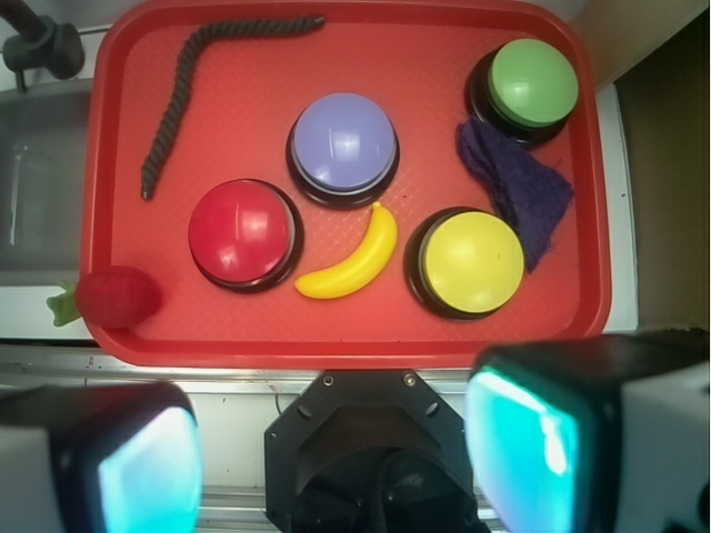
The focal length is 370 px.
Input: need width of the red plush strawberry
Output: about 0.056m
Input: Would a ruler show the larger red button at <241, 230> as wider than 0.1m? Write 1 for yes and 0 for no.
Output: 0
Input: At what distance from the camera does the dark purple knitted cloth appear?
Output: about 0.271m
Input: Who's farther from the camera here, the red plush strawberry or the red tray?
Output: the red tray
